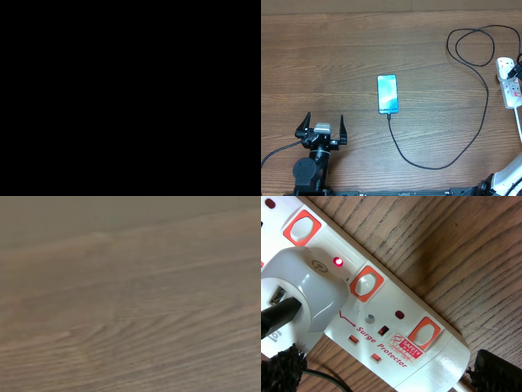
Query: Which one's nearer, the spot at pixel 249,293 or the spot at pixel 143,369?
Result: the spot at pixel 143,369
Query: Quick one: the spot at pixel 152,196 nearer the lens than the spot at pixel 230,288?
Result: no
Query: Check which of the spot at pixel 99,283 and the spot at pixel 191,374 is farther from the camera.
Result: the spot at pixel 99,283
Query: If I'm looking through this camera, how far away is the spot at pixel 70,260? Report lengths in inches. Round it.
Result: 22 inches
